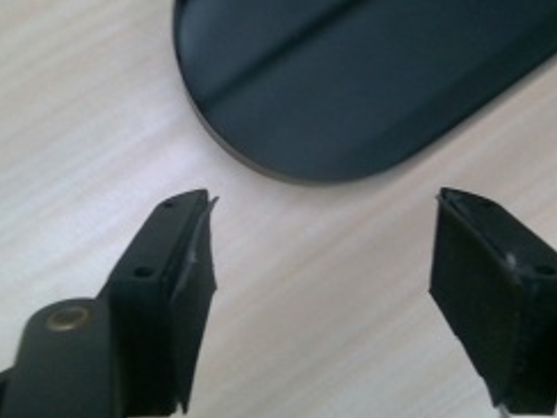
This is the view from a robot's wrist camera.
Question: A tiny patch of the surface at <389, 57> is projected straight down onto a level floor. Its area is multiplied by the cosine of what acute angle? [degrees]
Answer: approx. 1 deg

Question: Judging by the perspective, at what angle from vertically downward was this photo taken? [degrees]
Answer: approx. 7 deg

